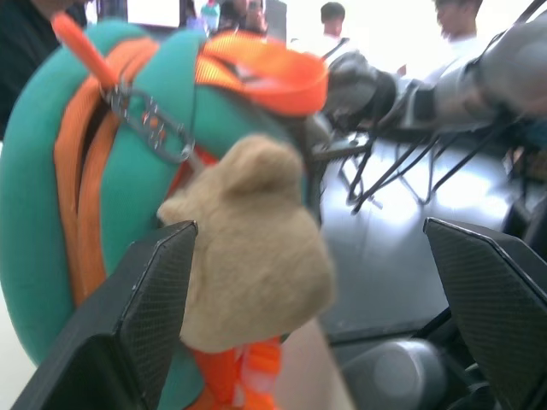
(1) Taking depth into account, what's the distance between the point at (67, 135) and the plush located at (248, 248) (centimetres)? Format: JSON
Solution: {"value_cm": 7.3}
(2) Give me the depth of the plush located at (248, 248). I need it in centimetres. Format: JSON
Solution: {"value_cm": 10.8}
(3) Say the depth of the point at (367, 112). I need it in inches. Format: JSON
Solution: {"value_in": 13.6}
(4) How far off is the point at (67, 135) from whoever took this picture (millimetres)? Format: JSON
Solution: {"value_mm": 114}
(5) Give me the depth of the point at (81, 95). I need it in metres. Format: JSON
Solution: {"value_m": 0.119}
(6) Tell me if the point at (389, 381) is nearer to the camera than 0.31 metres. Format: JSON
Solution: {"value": false}
